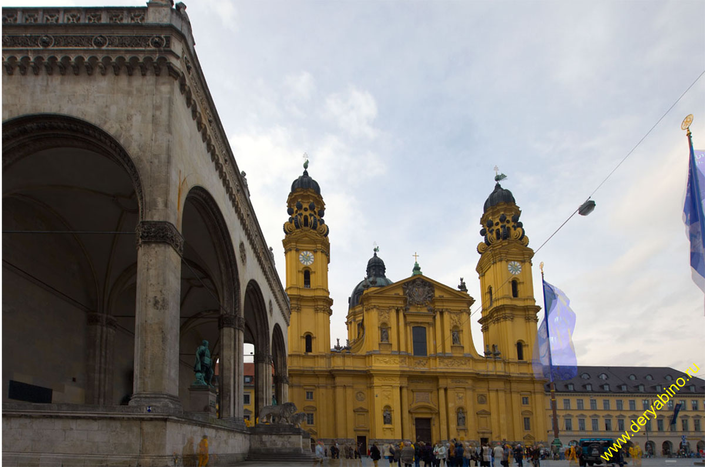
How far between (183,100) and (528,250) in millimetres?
51587

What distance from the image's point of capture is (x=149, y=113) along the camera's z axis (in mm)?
13945

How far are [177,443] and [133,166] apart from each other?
5.99 meters

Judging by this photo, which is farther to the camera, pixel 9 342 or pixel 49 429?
pixel 9 342

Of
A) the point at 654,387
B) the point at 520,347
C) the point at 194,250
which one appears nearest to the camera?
the point at 194,250

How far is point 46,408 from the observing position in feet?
38.4

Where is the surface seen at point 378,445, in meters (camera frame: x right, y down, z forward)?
(2.21, 17.91, 52.19)

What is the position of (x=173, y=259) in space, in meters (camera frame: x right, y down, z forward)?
(-3.95, 0.58, 13.62)

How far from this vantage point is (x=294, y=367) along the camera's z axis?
179 ft

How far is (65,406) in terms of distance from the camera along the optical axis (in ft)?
38.6

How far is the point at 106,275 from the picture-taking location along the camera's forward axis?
2242 centimetres

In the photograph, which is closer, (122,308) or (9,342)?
(9,342)

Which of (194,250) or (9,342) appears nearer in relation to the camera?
(9,342)

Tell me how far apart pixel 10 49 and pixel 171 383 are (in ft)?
27.2

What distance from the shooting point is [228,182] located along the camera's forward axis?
20.6 m

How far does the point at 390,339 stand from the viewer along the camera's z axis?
187ft

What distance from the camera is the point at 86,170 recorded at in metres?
17.0

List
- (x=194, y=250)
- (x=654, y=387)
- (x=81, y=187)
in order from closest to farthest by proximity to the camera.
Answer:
(x=81, y=187) < (x=194, y=250) < (x=654, y=387)

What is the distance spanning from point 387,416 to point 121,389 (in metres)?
32.7

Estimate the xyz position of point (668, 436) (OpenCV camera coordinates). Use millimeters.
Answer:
(38087, 24436, 74312)

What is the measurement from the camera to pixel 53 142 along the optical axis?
1422 cm

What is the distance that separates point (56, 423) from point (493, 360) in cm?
5106

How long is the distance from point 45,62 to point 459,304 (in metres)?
50.1
